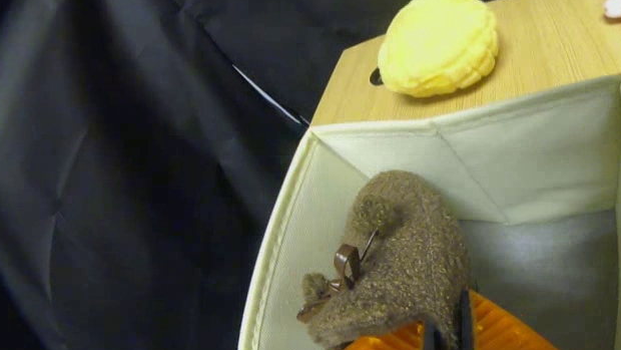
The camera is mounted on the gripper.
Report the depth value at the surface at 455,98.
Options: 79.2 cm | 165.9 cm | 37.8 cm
37.8 cm
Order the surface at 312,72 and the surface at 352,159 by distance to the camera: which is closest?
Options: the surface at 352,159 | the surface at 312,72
the surface at 352,159
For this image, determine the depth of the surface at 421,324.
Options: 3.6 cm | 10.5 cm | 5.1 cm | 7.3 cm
10.5 cm
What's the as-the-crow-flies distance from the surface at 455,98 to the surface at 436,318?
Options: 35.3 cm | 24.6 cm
35.3 cm
